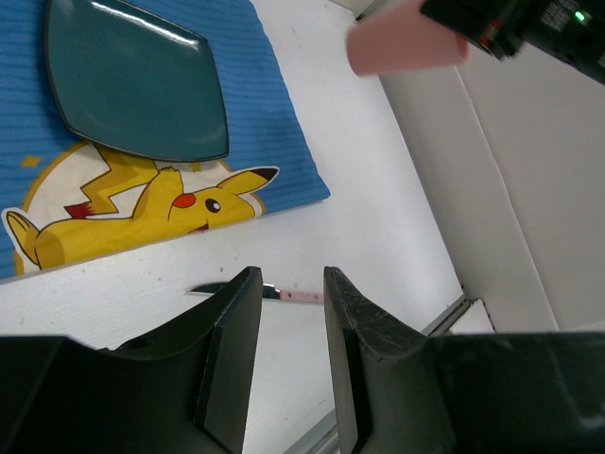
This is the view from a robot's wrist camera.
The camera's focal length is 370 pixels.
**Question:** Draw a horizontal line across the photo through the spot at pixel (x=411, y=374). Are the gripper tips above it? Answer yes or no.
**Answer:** yes

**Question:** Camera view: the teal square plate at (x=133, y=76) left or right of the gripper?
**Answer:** left

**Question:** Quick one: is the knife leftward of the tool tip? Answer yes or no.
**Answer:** yes

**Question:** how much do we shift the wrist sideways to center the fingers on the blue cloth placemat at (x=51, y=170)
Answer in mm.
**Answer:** left 212 millimetres

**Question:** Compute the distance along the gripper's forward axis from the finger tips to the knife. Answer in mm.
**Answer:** approximately 140 millimetres

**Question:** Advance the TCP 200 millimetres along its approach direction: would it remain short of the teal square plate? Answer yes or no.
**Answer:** yes

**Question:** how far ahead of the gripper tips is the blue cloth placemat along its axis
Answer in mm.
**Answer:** approximately 159 millimetres

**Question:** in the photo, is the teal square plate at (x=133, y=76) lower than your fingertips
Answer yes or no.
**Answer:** no

